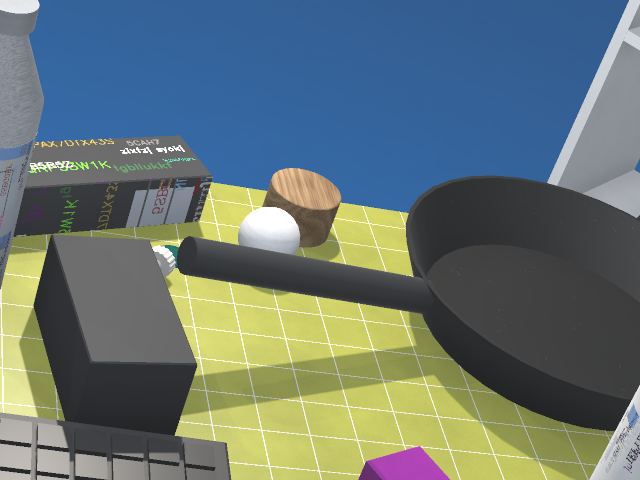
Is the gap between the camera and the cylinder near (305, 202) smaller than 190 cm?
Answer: Yes
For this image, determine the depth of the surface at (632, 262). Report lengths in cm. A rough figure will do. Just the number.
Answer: 109
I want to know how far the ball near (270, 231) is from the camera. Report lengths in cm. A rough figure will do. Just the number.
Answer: 95
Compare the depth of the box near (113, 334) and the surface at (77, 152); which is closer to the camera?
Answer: box near (113, 334)
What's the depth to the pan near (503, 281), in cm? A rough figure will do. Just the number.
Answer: 105
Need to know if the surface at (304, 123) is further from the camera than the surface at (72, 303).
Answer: Yes
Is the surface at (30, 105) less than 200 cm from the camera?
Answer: Yes
